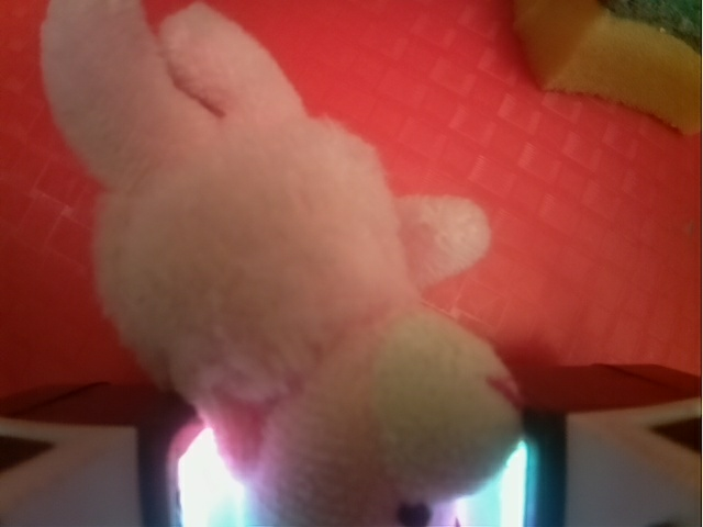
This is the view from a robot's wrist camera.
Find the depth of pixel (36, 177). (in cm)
6.7 centimeters
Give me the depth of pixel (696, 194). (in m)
0.080 meters
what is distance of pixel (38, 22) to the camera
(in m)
0.070 meters
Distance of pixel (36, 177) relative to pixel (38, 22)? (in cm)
3.7 centimeters
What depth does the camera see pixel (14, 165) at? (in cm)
6.8 centimeters
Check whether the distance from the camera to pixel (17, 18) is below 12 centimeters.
yes
